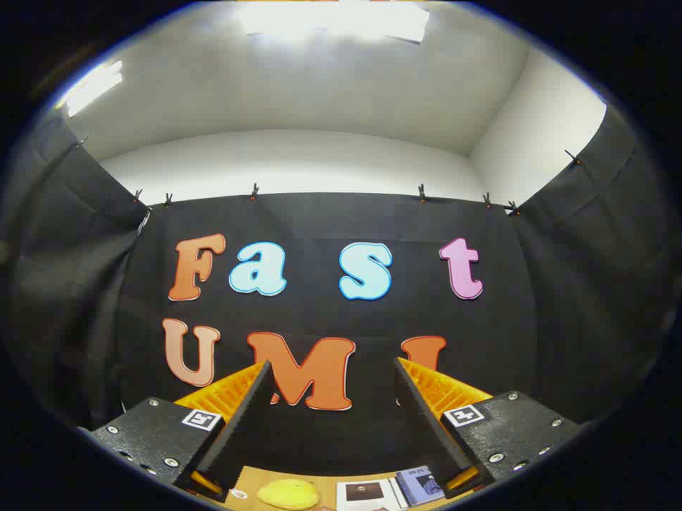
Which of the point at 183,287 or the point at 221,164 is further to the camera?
the point at 221,164

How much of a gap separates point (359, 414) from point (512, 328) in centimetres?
65.6

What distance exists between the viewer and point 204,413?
63mm

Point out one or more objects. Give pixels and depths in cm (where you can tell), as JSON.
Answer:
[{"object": "tan wooden tabletop", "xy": [327, 485]}, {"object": "black cloth booth wall", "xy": [327, 221], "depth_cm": 88.8}]

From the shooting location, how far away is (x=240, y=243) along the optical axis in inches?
33.45

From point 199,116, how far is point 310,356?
2.826 m

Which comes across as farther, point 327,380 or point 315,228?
point 315,228

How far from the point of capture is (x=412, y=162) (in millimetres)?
2150

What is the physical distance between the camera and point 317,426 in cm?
53.8

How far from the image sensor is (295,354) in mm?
652

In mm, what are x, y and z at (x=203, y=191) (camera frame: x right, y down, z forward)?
(-1204, -661, 1738)

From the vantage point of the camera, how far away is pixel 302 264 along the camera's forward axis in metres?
0.798

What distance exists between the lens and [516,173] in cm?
159.7

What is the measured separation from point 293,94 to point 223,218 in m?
1.797

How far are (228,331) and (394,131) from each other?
2.602m

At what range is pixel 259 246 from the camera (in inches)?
32.95

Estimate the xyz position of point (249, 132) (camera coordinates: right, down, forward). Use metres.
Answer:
(-1.001, -1.602, 2.129)

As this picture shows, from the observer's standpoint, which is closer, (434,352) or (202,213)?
(434,352)
